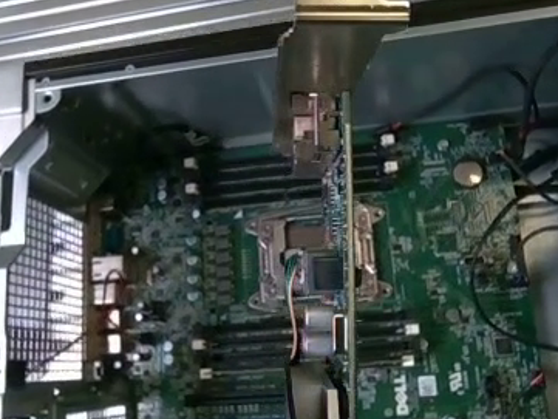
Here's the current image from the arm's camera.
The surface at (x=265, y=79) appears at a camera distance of 356 millimeters.
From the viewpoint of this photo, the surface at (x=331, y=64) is 126 millimeters away.
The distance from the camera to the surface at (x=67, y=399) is 365 millimeters.
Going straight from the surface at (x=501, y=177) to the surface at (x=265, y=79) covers 191 millimeters.
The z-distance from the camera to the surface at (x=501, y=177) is 434 millimeters.
